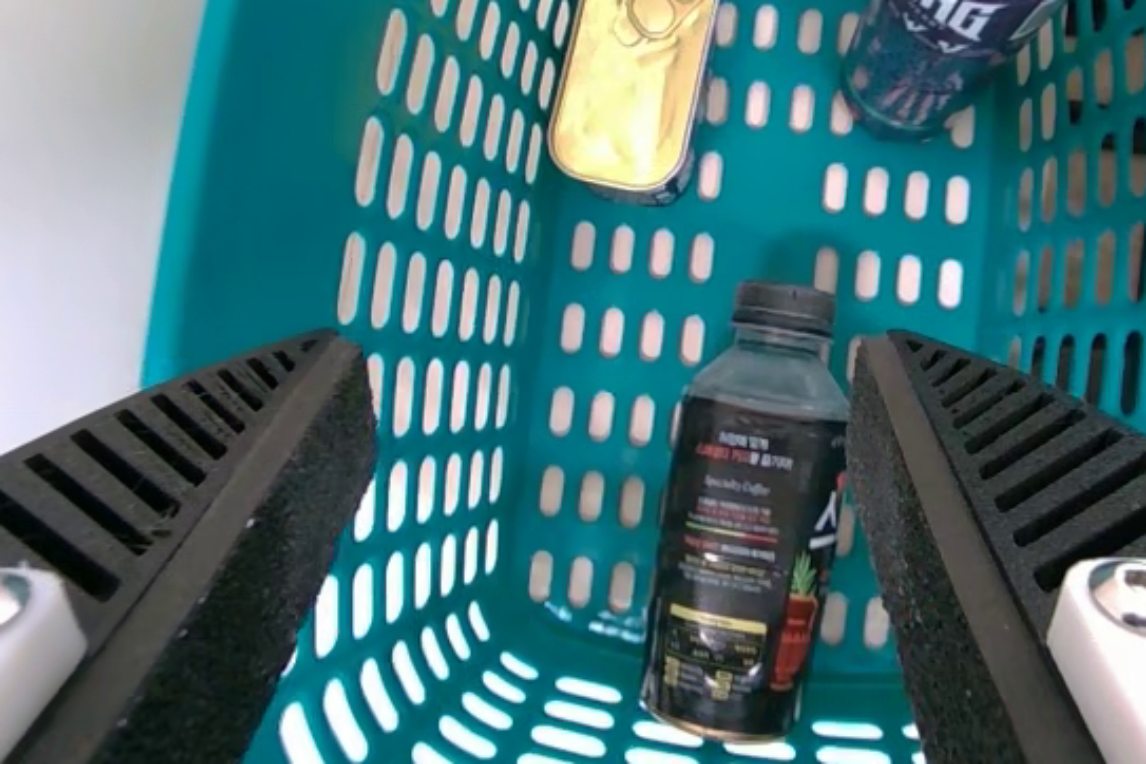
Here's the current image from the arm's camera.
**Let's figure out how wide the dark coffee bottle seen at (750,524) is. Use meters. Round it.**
I'd say 0.06m.

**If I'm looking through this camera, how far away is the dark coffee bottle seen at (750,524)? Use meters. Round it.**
Depth: 0.29m.

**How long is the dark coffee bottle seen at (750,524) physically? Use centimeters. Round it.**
16cm end to end.

